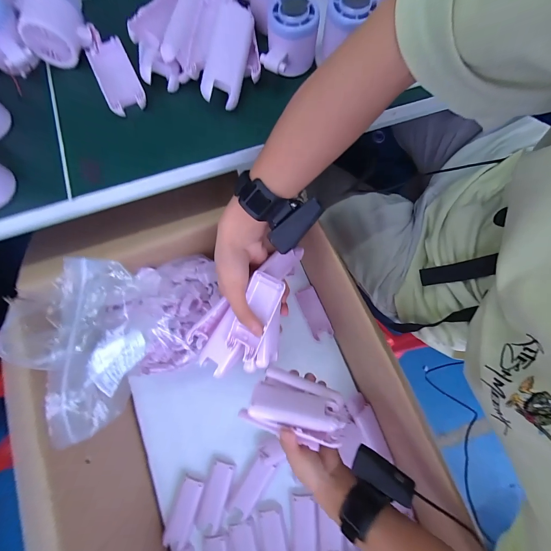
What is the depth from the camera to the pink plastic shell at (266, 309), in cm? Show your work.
Edges: (276, 278), (244, 363)
True size across the line of sight ≈ 11.1 cm
Apparent size = √((276 − 244)² + (363 − 278)²) = 91 px
Focal length ≈ 280 px
Distance from the camera = focal length × true size / apparent size = 280 × 11.1 / 91 = 34.2 cm
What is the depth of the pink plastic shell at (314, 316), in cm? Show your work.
Edges: (309, 286), (332, 336)
True size across the line of sight ≈ 10.9 cm
Apparent size = √((332 − 309)² + (336 − 286)²) = 55 px
Distance from the camera = focal length × true size / apparent size = 280 × 10.9 / 55 = 55.5 cm
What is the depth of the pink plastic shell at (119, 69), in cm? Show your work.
Edges: (88, 23), (127, 107)
True size across the line of sight ≈ 10.9 cm
Apparent size = √((127 − 88)² + (107 − 23)²) = 93 px
Distance from the camera = focal length × true size / apparent size = 280 × 10.9 / 93 = 32.8 cm
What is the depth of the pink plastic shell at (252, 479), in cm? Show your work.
Edges: (277, 444), (231, 523)
True size across the line of sight ≈ 15.8 cm
Apparent size = √((277 − 231)² + (523 − 444)²) = 91 px
Distance from the camera = focal length × true size / apparent size = 280 × 15.8 / 91 = 48.6 cm
